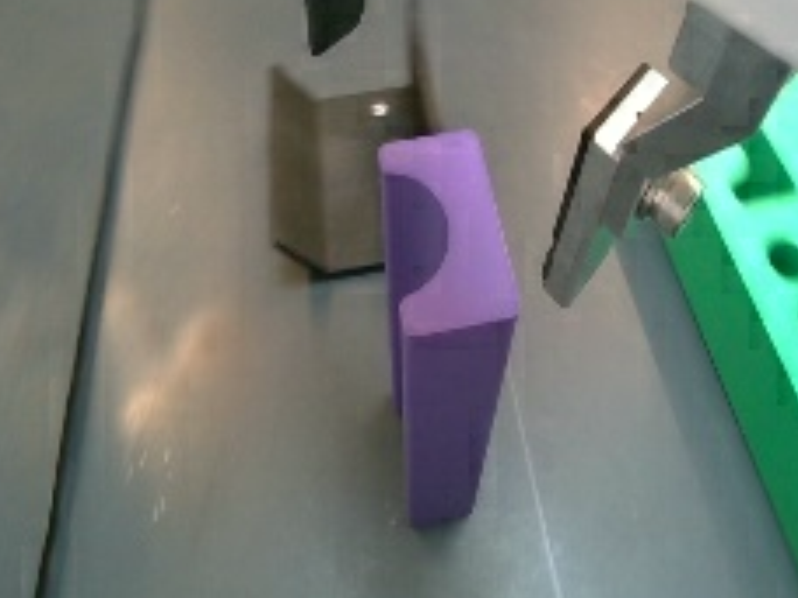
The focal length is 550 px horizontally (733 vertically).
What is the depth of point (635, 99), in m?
0.103
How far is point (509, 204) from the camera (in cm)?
37.4
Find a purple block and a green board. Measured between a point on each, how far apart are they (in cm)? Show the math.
Purple block: pixel (453, 281), depth: about 16.8 cm
Green board: pixel (768, 257), depth: about 30.2 cm
Difference across the image: about 18.8 cm
Depth difference = 30.2 - 16.8 = 13.4 cm
Total distance = sqrt(difference across the image^2 + depth difference^2) = sqrt(18.8^2 + 13.4^2) = 23.1 cm
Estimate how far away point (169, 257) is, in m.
0.357
